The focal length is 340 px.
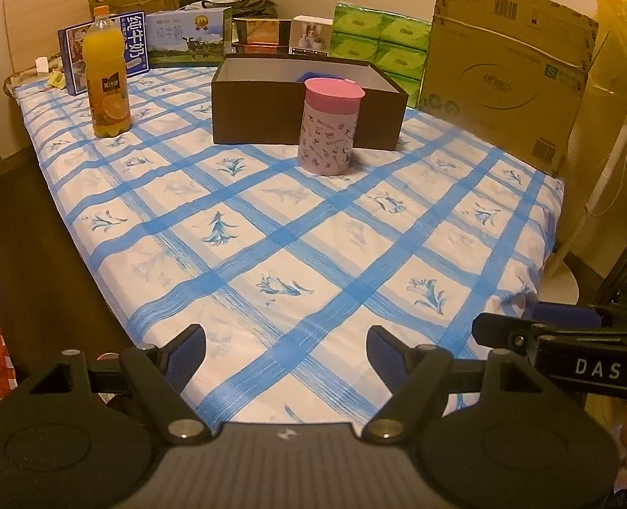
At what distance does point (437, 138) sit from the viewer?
0.693 metres

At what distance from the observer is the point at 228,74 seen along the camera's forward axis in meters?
0.681

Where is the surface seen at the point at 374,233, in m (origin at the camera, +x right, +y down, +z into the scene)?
(0.078, -0.028, 0.435)

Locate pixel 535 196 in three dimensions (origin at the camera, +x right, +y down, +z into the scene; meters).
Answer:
(0.448, -0.111, 0.571)

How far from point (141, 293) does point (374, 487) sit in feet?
1.090

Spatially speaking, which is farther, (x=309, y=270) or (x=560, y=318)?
(x=309, y=270)

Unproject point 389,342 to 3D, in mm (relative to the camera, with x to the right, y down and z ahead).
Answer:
(29, 33, 124)

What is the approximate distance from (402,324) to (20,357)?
105.8cm

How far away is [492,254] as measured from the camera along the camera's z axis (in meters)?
0.432

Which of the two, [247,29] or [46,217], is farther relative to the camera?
[46,217]

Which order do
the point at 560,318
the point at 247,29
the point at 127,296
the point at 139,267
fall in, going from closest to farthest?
the point at 560,318, the point at 127,296, the point at 139,267, the point at 247,29

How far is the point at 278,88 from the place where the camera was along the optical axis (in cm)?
50.2

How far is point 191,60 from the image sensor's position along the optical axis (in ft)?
3.084

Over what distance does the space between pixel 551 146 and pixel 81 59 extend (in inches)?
49.99

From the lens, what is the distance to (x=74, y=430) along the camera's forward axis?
49mm

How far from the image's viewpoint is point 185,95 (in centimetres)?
73.6

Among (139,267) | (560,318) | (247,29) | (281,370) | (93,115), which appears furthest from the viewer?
(247,29)

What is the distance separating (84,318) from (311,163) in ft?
2.750

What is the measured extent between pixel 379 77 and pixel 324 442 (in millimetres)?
746

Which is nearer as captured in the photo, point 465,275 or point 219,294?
point 219,294

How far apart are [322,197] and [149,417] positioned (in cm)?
43.5

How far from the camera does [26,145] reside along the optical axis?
1.289 m

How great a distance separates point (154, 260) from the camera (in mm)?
355
